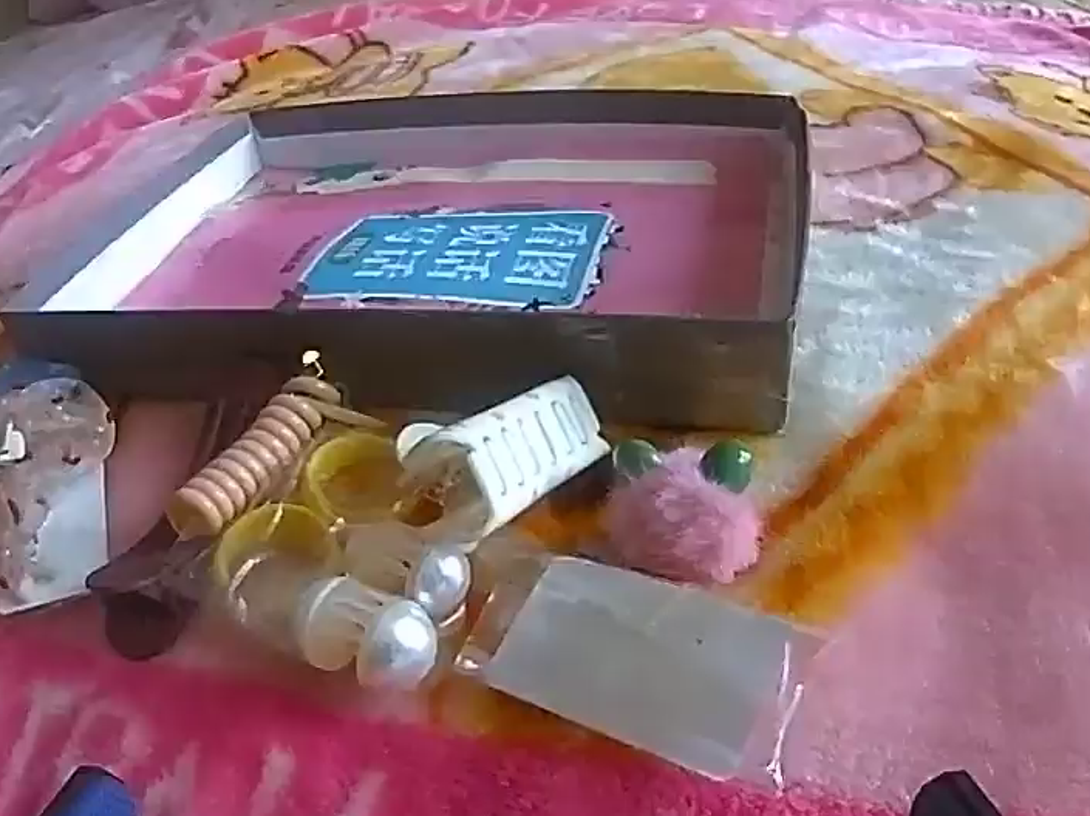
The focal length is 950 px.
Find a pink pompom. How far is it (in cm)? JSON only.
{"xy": [673, 524], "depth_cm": 23.5}
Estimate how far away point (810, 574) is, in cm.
24.4
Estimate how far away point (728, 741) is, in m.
0.201
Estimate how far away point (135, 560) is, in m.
0.262
